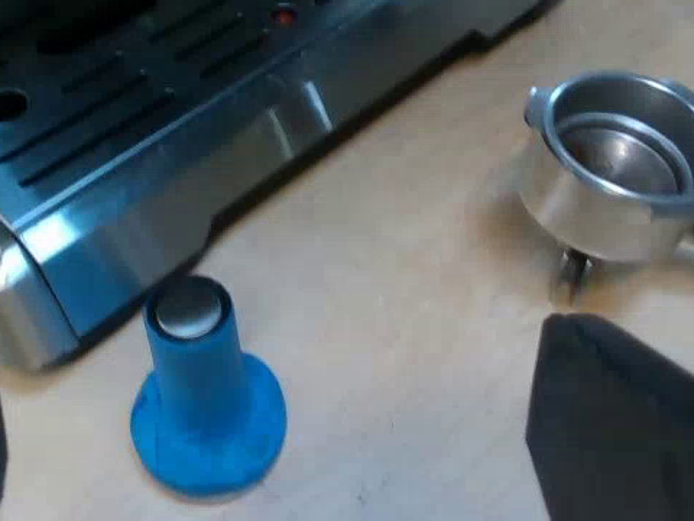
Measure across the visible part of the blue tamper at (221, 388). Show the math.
Actual size ≈ 4.5 cm
Edge pixels: (146, 379), (282, 397)
Size in pixels = sqrt((282 - 146)^2 + (397 - 379)^2) = 137 px
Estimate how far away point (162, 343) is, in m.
0.238
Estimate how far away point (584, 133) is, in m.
0.305
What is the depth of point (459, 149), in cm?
37.4
